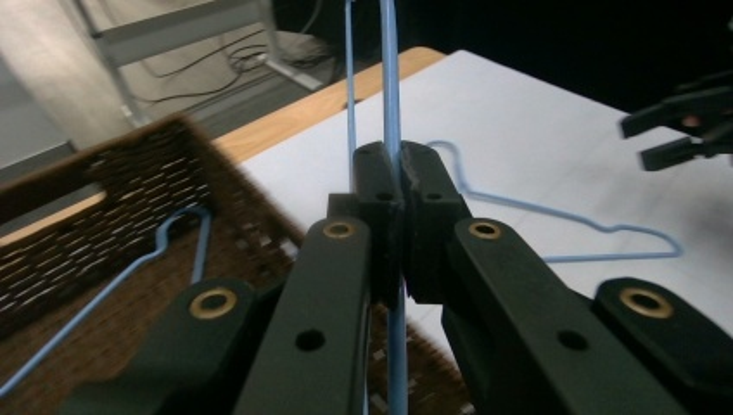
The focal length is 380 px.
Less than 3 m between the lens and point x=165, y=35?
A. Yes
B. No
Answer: A
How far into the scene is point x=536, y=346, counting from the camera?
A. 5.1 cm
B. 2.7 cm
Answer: A
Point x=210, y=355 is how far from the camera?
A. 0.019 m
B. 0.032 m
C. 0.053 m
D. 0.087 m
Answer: C
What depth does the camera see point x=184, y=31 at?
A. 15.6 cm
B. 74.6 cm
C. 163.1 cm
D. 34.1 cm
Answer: C
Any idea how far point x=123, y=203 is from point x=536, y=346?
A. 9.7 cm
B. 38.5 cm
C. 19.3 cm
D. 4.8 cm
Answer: B
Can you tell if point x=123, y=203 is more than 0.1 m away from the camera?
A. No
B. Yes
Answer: B
